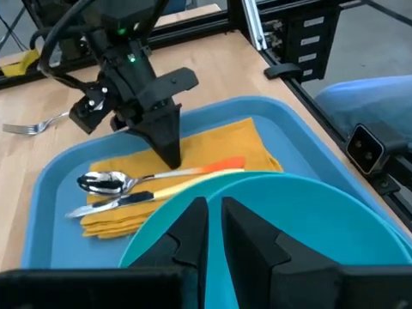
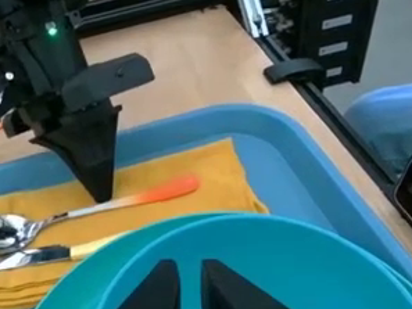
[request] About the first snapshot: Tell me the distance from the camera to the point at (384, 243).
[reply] 18.9 centimetres
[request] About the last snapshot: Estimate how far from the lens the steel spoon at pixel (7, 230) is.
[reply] 32.6 centimetres
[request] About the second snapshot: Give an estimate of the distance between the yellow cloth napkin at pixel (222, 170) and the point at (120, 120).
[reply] 13.8 centimetres
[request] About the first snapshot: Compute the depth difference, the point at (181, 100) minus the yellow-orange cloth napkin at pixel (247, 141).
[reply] 10.2 centimetres
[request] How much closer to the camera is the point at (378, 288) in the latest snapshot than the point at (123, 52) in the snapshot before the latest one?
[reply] 9.0 centimetres
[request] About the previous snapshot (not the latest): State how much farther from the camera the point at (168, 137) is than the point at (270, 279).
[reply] 27.3 centimetres
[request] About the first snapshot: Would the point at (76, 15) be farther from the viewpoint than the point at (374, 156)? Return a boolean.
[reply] False
